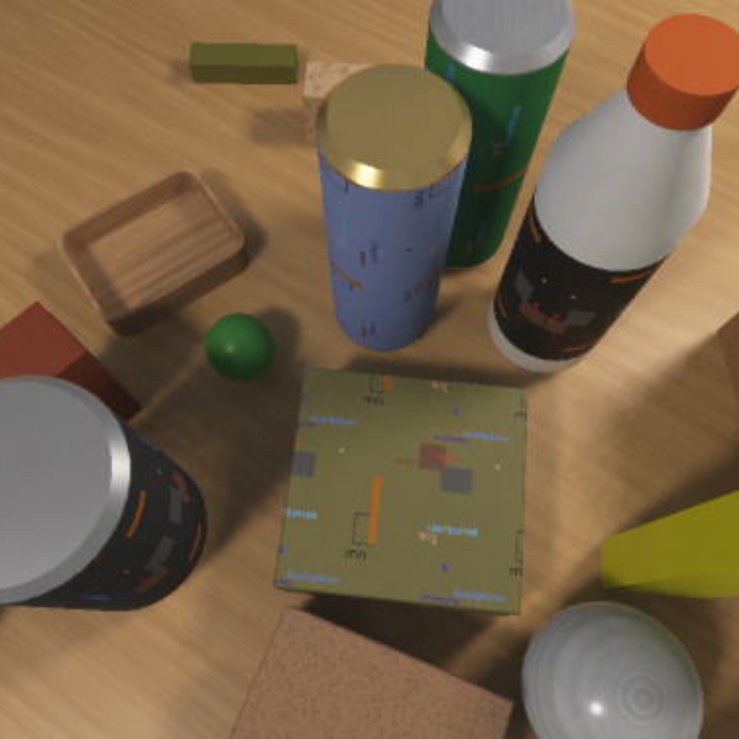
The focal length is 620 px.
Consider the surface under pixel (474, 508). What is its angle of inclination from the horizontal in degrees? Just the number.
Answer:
0
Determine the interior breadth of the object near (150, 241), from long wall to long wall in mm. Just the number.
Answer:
60
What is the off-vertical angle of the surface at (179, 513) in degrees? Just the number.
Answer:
0
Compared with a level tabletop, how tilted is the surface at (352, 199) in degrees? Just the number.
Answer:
90
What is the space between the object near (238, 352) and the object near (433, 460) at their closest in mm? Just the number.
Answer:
23
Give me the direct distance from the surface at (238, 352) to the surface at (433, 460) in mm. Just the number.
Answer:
105
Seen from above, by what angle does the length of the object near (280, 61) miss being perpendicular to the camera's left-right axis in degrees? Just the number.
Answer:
89
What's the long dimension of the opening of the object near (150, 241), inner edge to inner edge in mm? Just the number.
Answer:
79
